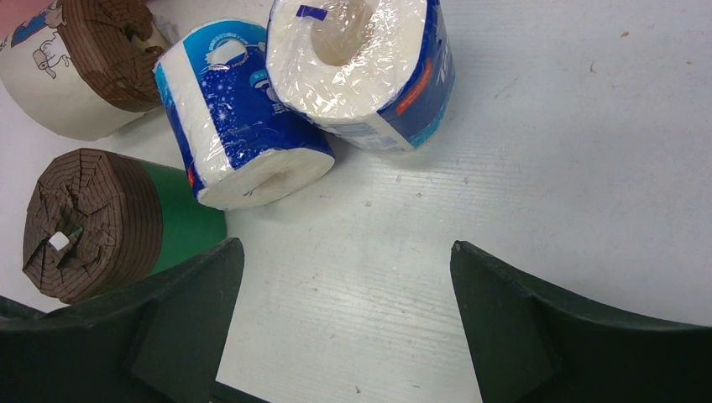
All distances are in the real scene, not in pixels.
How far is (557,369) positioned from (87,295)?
30.3cm

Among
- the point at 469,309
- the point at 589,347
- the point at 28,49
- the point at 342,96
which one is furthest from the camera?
the point at 28,49

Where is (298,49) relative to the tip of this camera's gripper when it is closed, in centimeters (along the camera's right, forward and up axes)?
(-2.9, 6.1, 10.6)

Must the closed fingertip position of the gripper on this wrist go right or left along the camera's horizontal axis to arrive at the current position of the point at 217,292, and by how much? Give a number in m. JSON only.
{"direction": "left", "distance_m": 0.042}

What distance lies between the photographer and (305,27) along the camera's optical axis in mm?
210

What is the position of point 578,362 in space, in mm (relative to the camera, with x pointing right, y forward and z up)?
(41, 65, -29)

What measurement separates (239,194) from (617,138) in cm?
27.3

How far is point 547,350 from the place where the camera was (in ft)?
0.247

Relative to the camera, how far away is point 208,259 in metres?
0.114

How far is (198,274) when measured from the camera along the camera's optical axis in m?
0.105

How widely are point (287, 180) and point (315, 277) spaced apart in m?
0.090

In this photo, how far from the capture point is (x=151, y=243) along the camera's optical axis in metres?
0.276

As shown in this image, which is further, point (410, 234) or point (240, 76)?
point (410, 234)

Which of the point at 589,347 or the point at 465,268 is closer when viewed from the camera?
the point at 589,347

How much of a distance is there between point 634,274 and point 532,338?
217 millimetres

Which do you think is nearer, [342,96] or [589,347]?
[589,347]

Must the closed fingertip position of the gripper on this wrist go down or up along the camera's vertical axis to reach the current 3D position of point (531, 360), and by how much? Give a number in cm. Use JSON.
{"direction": "down", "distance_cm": 1.8}

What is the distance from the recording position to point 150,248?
27.5 centimetres

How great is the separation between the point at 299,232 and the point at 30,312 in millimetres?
403

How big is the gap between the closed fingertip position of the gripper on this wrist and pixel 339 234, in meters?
0.168

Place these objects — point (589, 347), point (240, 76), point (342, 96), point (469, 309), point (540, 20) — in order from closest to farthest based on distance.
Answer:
point (589, 347) < point (469, 309) < point (342, 96) < point (240, 76) < point (540, 20)

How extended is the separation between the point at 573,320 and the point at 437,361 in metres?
0.239

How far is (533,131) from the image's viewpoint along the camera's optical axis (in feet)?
0.876

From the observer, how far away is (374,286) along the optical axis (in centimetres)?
30.3

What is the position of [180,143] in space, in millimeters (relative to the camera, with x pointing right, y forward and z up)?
(-125, 262, 41)

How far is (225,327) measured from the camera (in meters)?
0.126

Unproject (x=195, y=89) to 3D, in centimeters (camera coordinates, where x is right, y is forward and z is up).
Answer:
(-10.8, 24.8, 7.6)
